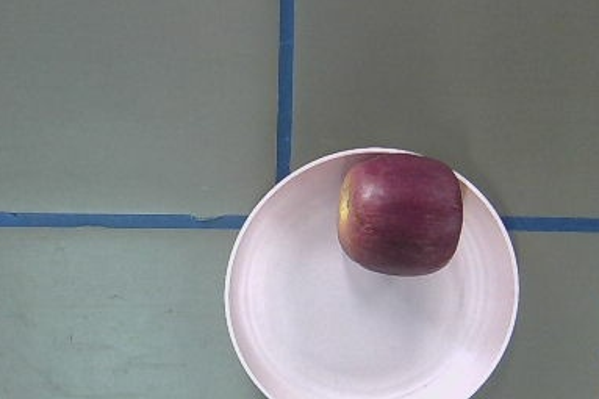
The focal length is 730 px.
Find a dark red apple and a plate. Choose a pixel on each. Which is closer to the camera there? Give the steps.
Dark red apple: at (399, 197), depth ≈ 43.2 cm
Plate: at (362, 352), depth ≈ 52.3 cm
Comparison: 43.2 < 52.3
Closer to the camera: dark red apple
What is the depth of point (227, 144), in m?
0.507
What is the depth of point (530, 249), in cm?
51.4
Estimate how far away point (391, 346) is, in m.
0.523
